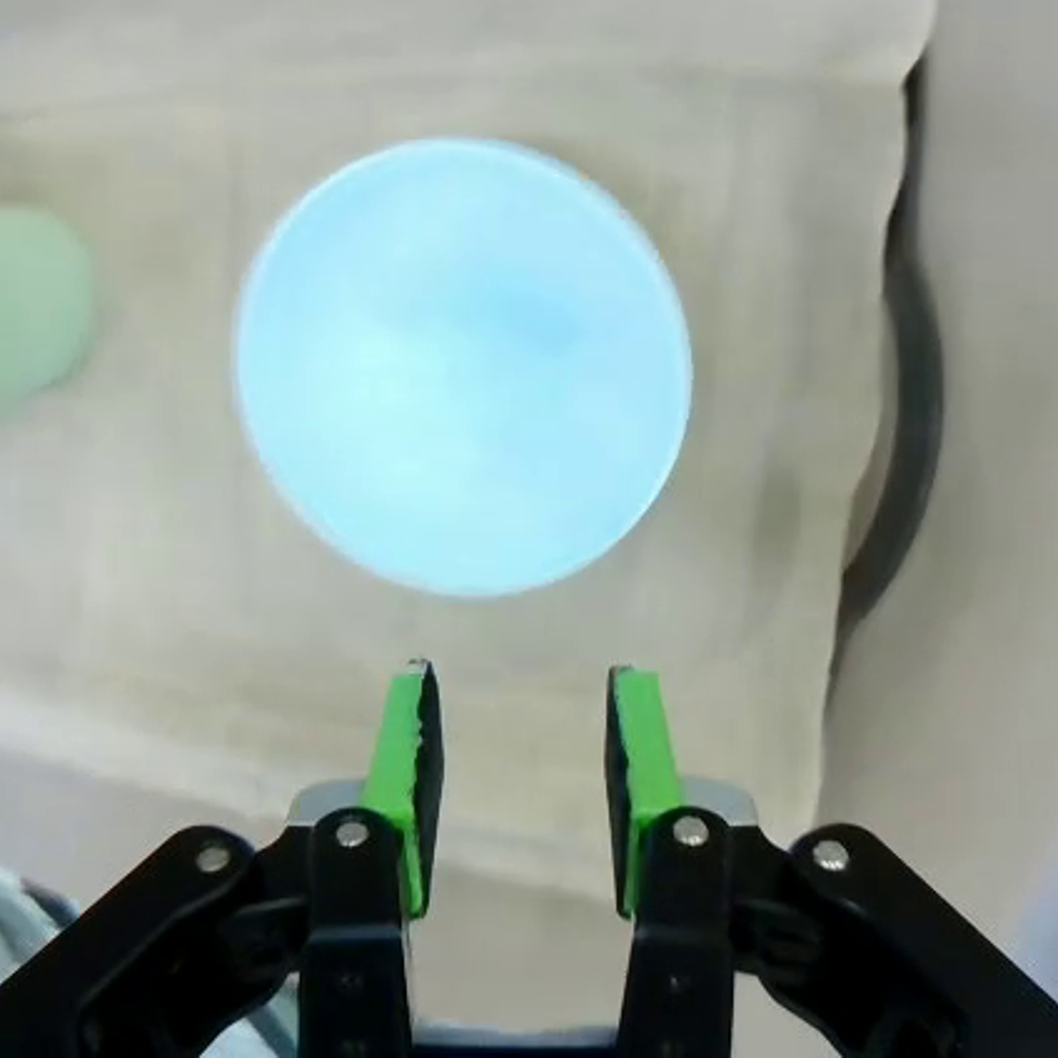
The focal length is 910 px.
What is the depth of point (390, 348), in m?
0.219
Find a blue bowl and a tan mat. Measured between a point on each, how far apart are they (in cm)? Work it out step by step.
Blue bowl: pixel (462, 360), depth ~ 21.8 cm
Tan mat: pixel (802, 83), depth ~ 22.0 cm
Difference in the image plane ~ 11.9 cm
Depth difference = 22.0 - 21.8 = 0.2 cm
Distance = sqrt(difference in the image plane**2 + depth difference**2) = sqrt(11.9**2 + 0.2**2) = 11.9 cm
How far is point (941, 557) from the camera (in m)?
0.262
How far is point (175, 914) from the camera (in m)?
0.090
